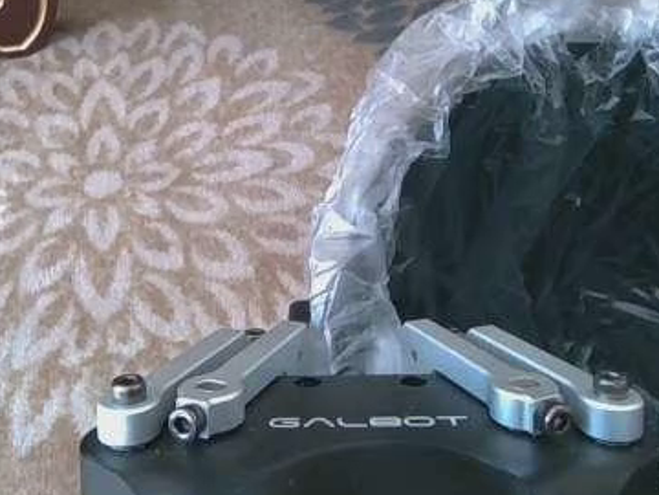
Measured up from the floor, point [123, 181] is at 0.0 cm.
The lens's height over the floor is 46.5 cm.
